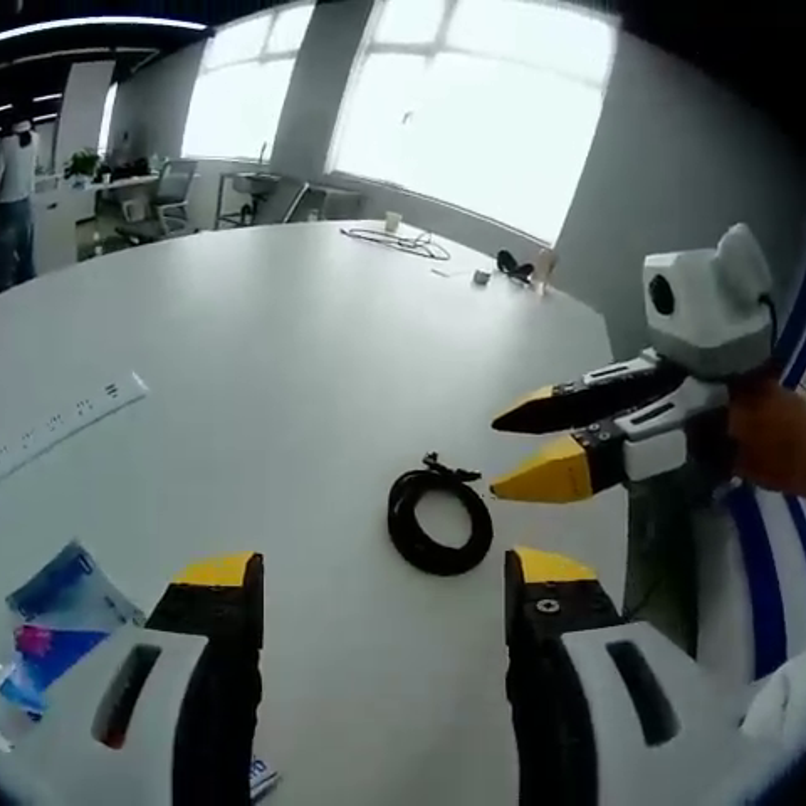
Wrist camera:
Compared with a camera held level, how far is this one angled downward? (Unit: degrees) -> 35
